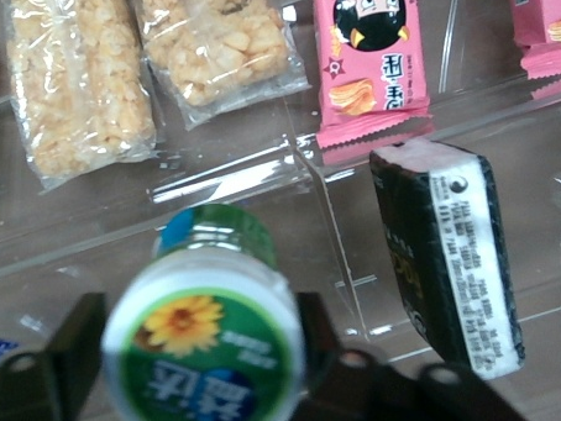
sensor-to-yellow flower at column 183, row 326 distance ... 5in
